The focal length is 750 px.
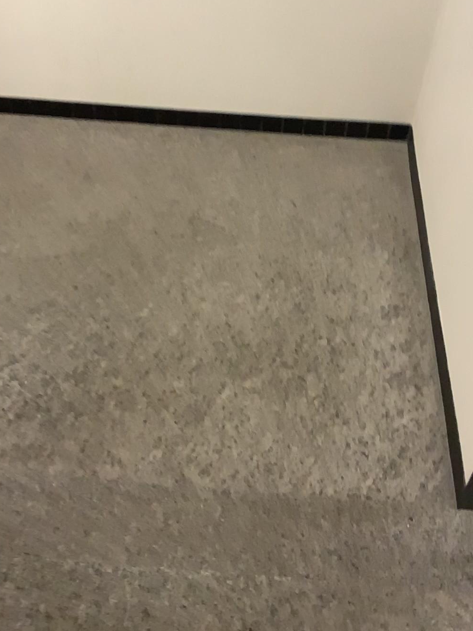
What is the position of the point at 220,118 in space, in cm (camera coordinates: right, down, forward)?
(-8, -92, 350)

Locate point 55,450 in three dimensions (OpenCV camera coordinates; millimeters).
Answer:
(-558, 416, 2369)

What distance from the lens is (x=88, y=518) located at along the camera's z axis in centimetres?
207

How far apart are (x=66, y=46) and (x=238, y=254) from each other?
123 cm

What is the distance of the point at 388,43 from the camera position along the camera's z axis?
10.3 ft

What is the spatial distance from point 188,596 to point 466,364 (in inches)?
42.6

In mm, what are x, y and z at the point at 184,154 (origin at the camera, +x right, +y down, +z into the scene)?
(-237, -736, 3407)

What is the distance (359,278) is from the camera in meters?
2.93

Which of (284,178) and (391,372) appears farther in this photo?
(284,178)

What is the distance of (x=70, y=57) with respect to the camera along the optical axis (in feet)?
10.8

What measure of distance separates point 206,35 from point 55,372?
5.20 ft

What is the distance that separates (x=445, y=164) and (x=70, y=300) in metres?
1.45

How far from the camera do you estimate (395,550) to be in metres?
2.03

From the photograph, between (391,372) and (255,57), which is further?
(255,57)

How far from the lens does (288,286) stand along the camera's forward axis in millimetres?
2892

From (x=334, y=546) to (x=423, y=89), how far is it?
2021mm

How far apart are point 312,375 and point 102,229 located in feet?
3.59

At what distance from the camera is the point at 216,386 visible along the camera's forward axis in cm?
258

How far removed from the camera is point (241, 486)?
7.34ft

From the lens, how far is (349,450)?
240cm
